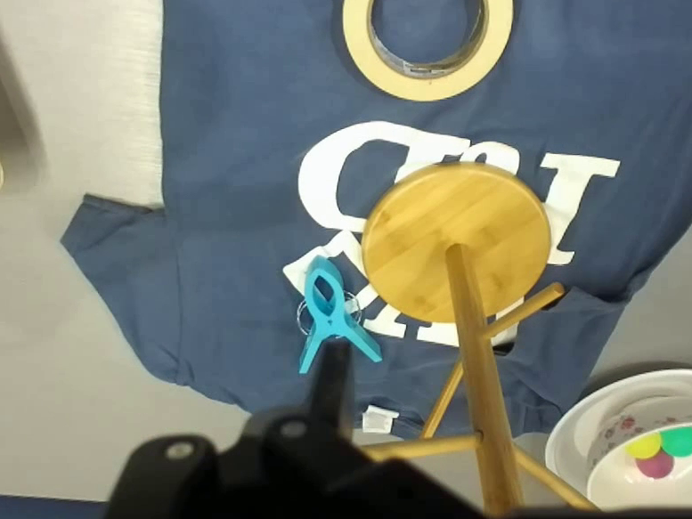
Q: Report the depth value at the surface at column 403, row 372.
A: 683 millimeters
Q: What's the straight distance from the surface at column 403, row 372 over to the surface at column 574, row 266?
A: 208 millimeters
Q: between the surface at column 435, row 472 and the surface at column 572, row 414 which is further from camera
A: the surface at column 435, row 472
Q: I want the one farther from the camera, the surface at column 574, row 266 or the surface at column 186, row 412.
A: the surface at column 186, row 412
